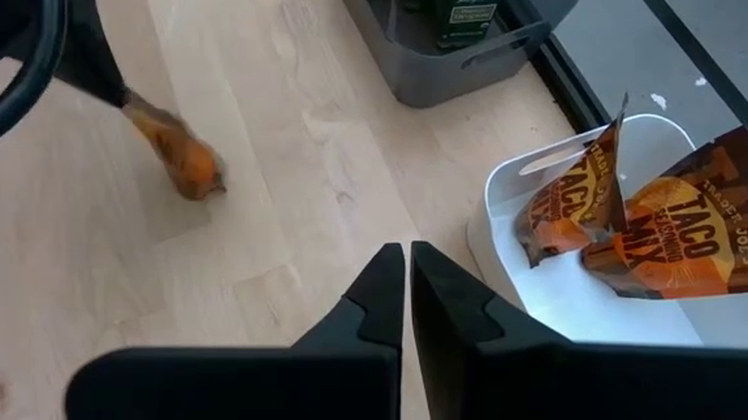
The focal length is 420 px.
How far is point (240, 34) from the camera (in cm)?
37.6
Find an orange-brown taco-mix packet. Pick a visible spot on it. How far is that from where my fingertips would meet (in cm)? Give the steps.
Where the fingertips would meet: at (404, 260), depth ≈ 10.9 cm
Orange-brown taco-mix packet: at (695, 250), depth ≈ 23.6 cm
Ahead = object depth − fingertip depth = 23.6 − 10.9 = 12.7 cm
Right of the fingertips ≈ 17.7 cm
Down from the fingertips ≈ 1.6 cm
Distance = √(ahead² + right² + down²) = √(12.7² + 17.7² + 1.6²) = 21.8 cm
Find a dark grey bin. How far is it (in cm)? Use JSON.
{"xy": [432, 74], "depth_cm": 29.9}
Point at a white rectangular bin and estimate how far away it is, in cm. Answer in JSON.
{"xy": [567, 298], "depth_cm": 29.9}
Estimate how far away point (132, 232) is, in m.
0.314
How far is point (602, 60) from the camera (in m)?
1.383
